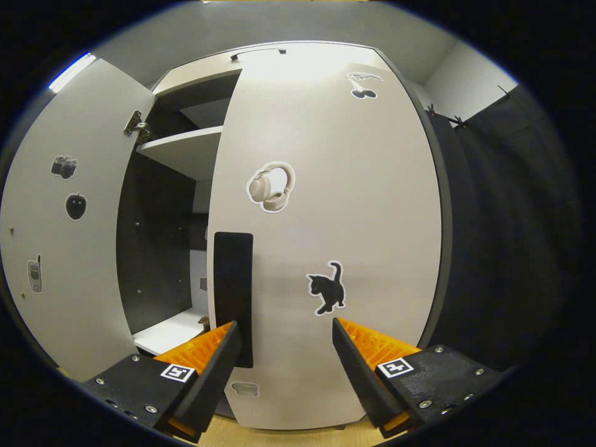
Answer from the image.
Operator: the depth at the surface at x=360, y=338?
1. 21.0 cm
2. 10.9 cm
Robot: 2
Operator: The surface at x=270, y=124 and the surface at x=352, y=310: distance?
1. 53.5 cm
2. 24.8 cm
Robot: 2
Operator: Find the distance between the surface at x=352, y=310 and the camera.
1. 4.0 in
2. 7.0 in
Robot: 2
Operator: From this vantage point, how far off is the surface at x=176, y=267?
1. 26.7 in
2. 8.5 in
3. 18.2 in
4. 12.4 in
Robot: 3
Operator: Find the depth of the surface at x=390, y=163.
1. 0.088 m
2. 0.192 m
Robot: 2
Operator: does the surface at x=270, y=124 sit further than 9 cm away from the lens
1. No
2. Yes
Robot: 2
